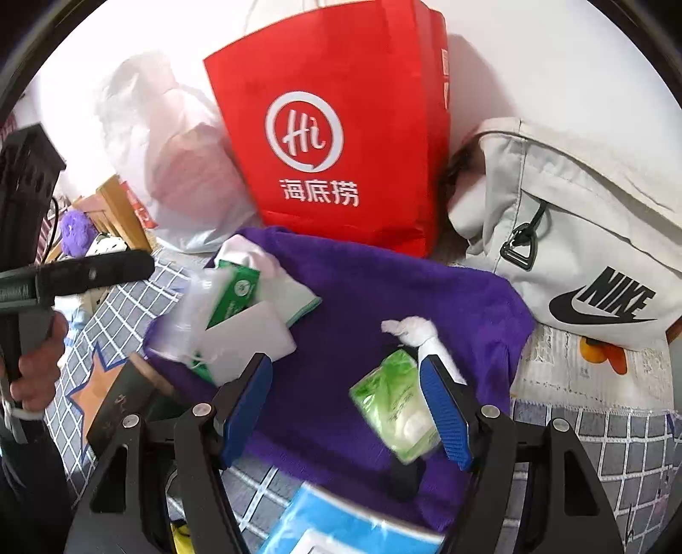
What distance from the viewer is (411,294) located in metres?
0.26

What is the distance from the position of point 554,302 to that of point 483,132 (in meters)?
0.16

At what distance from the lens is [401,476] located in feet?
0.50

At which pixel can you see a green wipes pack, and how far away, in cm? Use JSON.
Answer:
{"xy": [396, 400], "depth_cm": 17.2}

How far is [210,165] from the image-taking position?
290mm

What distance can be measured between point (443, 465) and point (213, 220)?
1.241 ft

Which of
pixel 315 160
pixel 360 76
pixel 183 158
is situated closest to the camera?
pixel 360 76

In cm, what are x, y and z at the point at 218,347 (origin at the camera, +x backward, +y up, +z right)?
(-20.1, -4.9, -10.8)

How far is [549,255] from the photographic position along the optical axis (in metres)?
0.17

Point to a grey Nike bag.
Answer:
[576, 238]

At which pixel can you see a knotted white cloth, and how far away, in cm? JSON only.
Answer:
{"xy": [418, 332], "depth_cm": 20.9}

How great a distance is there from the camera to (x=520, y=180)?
16.6cm

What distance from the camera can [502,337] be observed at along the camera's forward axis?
0.18m

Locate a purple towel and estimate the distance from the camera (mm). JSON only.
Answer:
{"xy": [367, 289], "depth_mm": 271}

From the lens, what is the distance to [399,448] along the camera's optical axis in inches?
5.91

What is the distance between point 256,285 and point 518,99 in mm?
348

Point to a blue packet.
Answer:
[341, 524]

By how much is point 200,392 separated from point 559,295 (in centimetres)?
33.0

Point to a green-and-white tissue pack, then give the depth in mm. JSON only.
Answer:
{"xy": [234, 294], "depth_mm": 243}

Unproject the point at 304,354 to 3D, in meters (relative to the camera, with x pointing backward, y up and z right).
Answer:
(-0.235, -0.059, -0.038)

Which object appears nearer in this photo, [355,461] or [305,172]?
[355,461]

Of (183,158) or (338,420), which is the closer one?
(338,420)

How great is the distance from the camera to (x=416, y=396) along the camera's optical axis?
0.17 m
